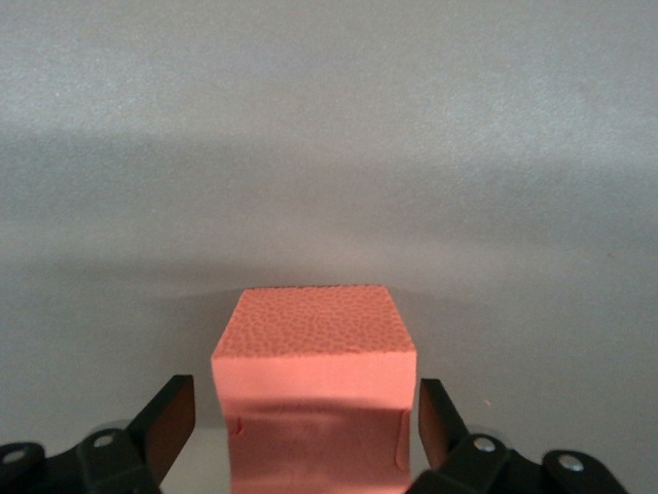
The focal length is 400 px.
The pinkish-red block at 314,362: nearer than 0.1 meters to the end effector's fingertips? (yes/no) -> Yes
